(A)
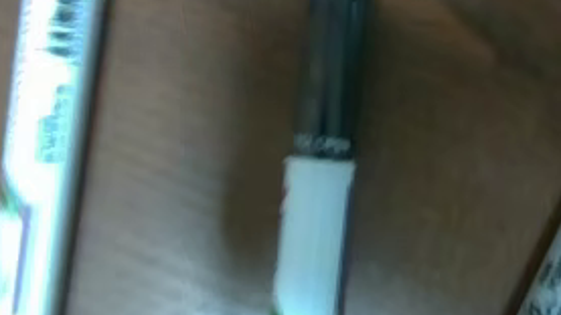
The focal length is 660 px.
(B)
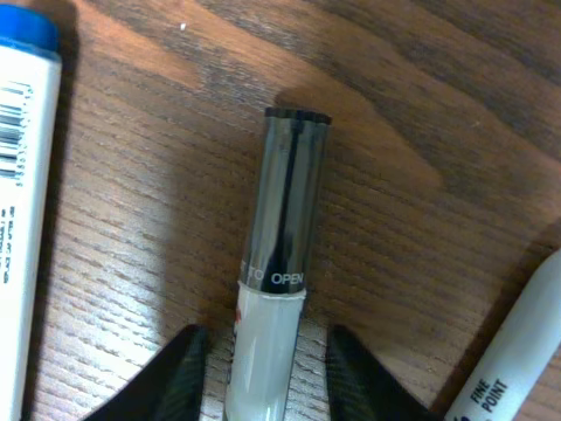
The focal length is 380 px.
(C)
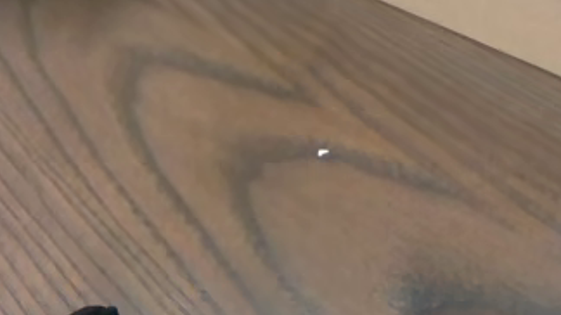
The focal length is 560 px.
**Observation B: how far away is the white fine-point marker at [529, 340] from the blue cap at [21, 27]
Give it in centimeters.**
about 12.9 cm

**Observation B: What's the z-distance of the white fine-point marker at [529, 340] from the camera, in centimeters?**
about 8.8 cm

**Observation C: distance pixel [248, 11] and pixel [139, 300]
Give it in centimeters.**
about 16.0 cm

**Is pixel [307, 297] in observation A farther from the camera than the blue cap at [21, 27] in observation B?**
yes

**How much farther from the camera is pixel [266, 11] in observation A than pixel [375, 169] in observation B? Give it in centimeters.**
6.5 cm

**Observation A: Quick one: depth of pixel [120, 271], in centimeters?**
about 16.3 cm

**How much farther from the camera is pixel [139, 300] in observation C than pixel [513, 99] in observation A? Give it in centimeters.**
8.3 cm

